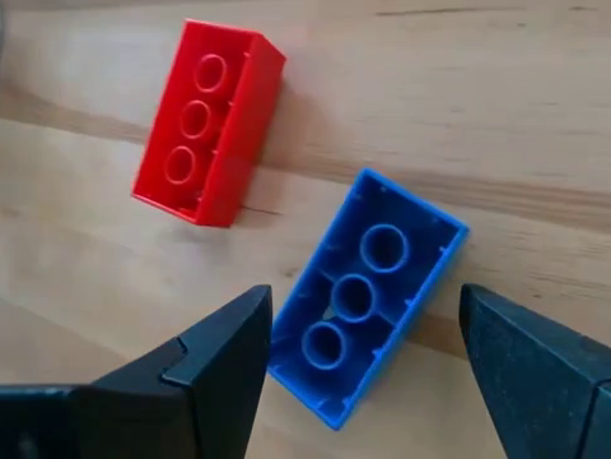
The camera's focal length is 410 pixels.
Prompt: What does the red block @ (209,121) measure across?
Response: 0.037 m

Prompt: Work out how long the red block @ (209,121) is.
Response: 0.063 m

